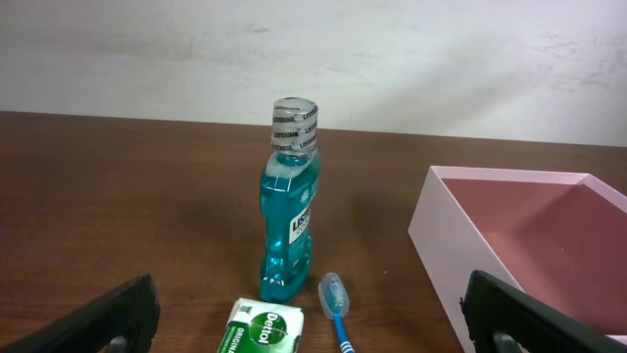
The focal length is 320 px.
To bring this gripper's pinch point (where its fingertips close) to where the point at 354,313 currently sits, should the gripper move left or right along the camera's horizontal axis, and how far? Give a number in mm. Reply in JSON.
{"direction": "right", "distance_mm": 36}

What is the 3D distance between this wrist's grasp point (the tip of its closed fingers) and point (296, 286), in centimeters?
20.4

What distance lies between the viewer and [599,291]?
1.084 ft

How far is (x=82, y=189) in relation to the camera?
15.63 inches

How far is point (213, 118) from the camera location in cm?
60.6

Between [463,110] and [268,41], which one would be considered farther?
[463,110]

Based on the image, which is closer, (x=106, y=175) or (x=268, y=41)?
(x=106, y=175)

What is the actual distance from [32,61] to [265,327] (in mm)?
616

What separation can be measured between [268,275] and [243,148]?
1.017ft

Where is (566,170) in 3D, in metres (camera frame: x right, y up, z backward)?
(0.463, 0.013, -0.578)

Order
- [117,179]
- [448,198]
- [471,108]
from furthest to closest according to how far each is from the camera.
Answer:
[471,108] → [117,179] → [448,198]

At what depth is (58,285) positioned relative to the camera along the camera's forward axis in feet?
0.91

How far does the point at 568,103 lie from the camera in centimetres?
64.1

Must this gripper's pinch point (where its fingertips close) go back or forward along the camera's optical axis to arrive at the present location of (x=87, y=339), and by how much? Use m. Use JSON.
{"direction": "back", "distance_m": 0.029}

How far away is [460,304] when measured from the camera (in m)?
0.28

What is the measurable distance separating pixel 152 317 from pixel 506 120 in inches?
28.75

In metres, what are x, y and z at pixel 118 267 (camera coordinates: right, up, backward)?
(-0.188, -0.086, -0.301)

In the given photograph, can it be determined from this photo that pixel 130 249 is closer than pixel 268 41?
Yes

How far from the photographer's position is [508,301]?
0.07 metres

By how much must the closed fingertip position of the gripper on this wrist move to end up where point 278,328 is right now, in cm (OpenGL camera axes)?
(-2.5, -7.6, -13.4)

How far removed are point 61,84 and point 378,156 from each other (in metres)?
0.57

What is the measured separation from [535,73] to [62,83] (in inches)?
34.27

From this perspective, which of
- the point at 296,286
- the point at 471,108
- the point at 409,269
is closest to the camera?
the point at 296,286

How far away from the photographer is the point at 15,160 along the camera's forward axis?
0.44 metres

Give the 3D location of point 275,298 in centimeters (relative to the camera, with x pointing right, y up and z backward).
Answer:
(-3.3, -10.3, -27.1)

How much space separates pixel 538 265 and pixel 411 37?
406 mm

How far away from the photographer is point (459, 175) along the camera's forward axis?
342mm
